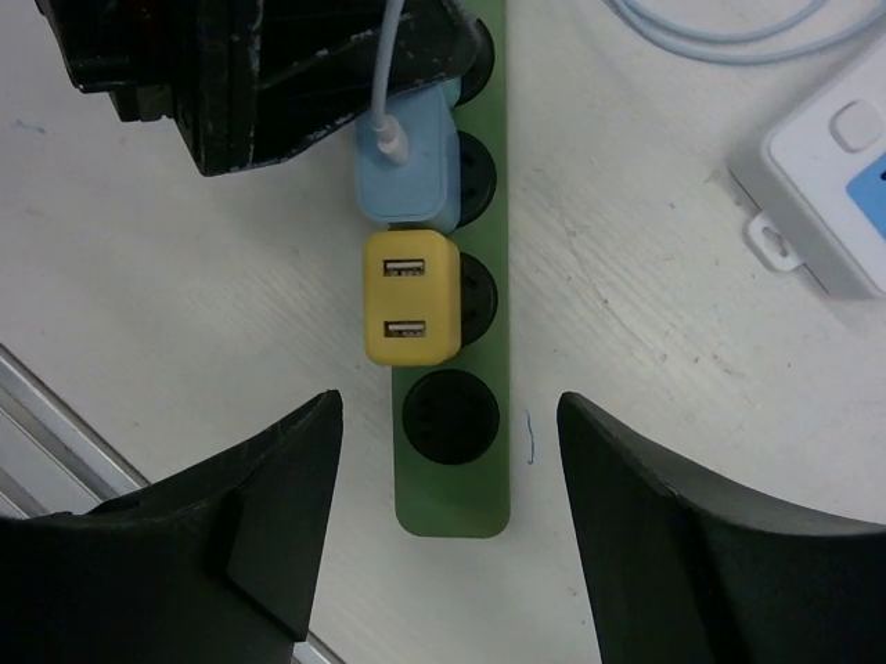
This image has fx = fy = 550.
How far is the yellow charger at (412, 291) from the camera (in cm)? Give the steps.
Actual size ≈ 3.9 cm
Opposite edges: (412, 230), (412, 365)
Size in pixels = 365 - 230 = 135 px
Depth = focal length × actual size / size in pixels = 550 × 3.9 / 135 = 15.9 cm
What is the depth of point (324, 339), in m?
0.235
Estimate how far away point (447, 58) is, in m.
0.145
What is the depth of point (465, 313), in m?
0.198
